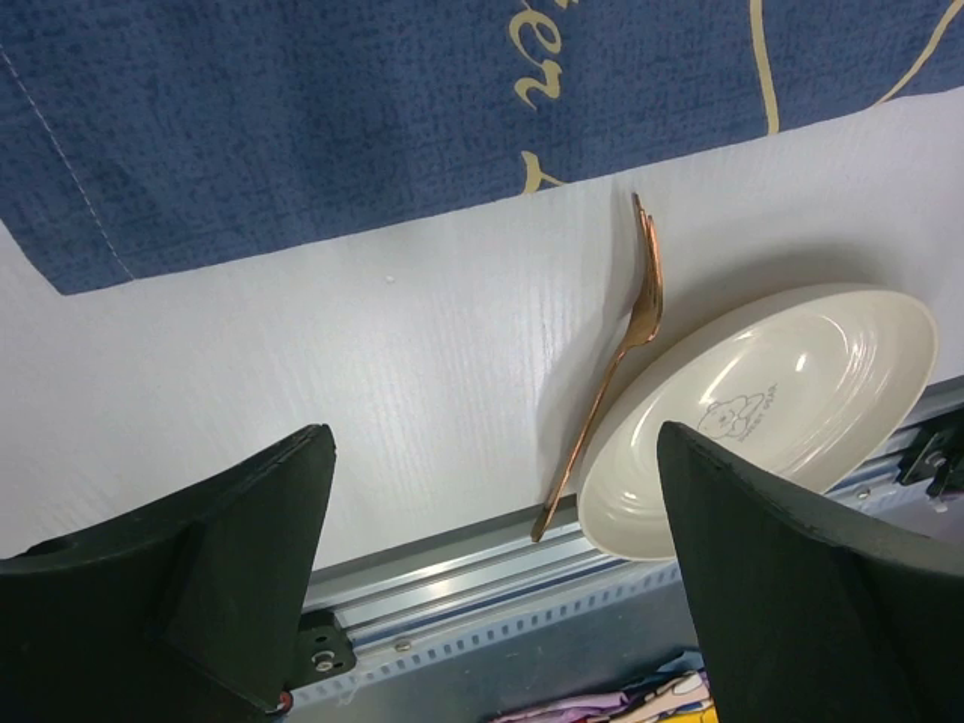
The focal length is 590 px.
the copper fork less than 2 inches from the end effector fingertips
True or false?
False.

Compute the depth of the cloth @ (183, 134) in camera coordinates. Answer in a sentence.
That's 5.8 inches.

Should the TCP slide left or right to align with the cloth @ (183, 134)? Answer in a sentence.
Pretty sure it's left.

